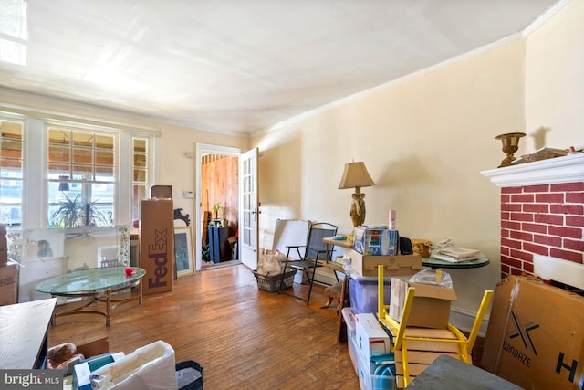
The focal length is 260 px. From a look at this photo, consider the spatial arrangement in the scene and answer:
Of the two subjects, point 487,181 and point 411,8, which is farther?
point 487,181

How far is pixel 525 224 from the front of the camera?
1851 millimetres

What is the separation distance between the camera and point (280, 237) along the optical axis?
4035mm

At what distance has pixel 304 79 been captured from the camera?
274cm

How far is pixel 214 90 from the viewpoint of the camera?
3.05 m

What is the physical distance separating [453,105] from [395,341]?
82.1 inches

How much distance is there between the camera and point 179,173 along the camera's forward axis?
13.9 ft

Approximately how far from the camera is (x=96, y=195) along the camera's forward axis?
11.8ft

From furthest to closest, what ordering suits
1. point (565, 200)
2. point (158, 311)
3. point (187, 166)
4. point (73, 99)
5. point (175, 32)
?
point (187, 166), point (73, 99), point (158, 311), point (175, 32), point (565, 200)

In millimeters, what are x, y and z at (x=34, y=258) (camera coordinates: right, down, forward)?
(-2874, 712, 2865)

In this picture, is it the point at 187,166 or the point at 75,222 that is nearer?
the point at 75,222

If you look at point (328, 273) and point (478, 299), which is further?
point (328, 273)

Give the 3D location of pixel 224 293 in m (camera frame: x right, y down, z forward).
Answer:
(-0.87, 1.26, 3.30)

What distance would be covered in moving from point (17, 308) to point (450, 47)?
329cm

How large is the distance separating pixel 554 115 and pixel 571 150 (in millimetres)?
405

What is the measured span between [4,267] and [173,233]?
1.65 m

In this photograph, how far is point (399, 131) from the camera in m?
2.77

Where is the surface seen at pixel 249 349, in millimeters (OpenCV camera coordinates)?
(-340, 1237, 2062)

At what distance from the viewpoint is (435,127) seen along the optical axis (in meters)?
2.47

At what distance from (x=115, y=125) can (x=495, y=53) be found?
448 centimetres

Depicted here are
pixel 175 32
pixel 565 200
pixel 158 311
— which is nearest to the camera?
pixel 565 200

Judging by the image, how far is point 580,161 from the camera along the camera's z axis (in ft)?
4.27

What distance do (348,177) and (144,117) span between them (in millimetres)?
3232
